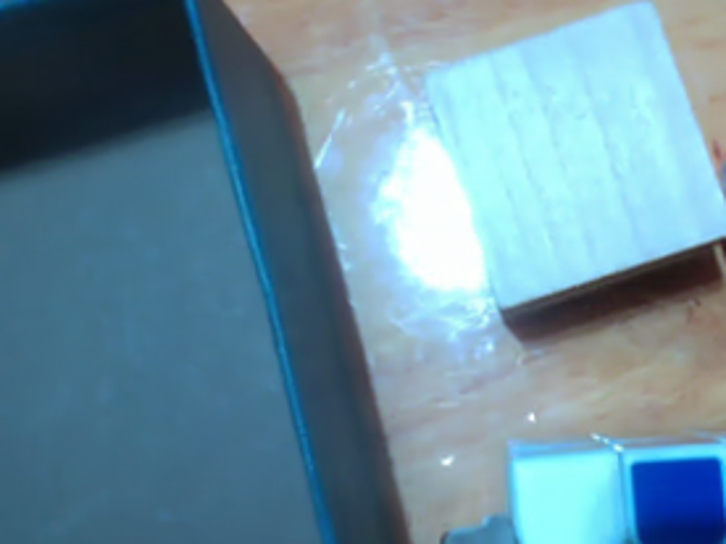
Q1. In the real world, how wide is the block located at (574, 145) in cm? Answer in JSON.
A1. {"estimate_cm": 4.6}

Q2. please estimate depth for the cube located at (679, 474)
Use cm. Answer in JSON.
A2. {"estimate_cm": 16.6}

